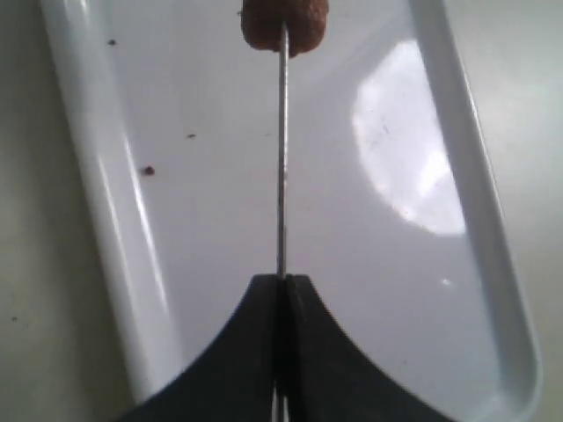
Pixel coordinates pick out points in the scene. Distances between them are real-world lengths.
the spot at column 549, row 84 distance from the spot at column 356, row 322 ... 21.6 cm
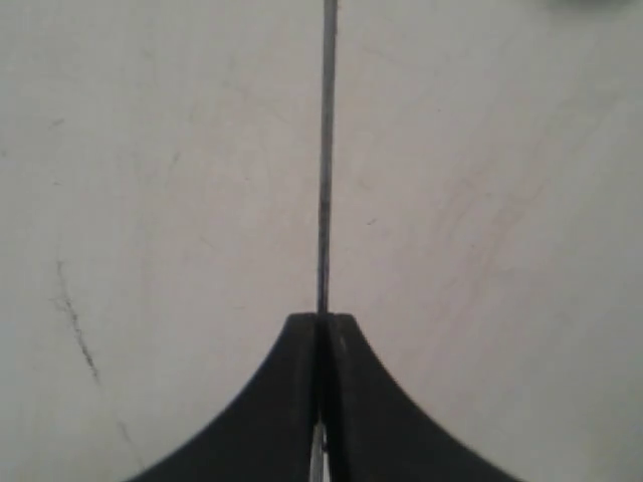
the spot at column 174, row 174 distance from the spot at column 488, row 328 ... 15.5 cm
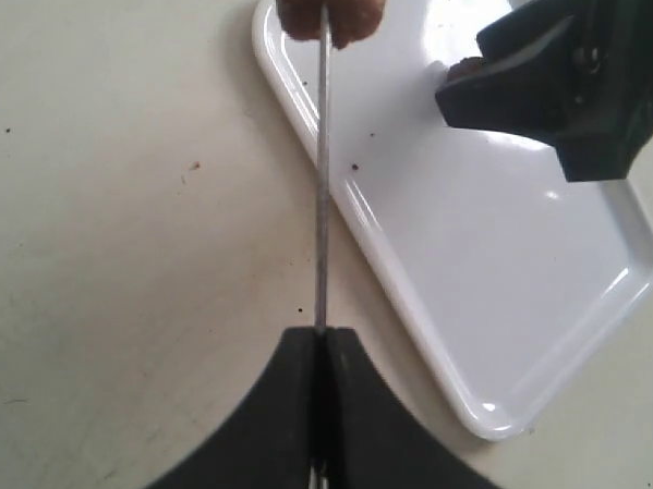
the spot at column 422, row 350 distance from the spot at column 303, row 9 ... 20.3 cm
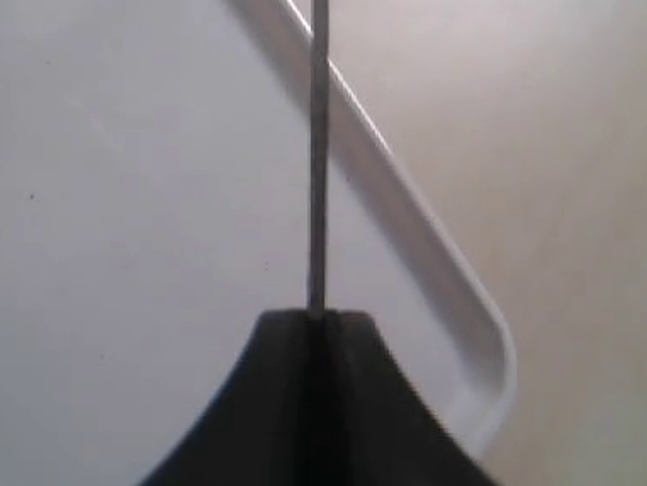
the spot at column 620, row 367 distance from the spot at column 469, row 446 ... 10.5 cm
